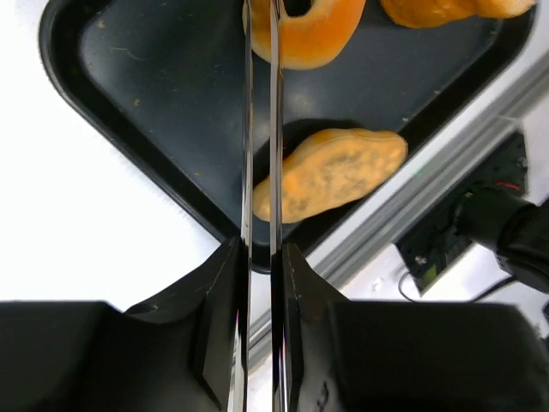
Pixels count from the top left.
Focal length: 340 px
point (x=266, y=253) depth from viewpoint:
293 millimeters
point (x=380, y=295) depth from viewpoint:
396 millimeters
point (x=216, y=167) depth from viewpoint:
251 millimeters
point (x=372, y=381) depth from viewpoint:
30 millimeters
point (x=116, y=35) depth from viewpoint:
193 millimeters
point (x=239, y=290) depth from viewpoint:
132 millimeters
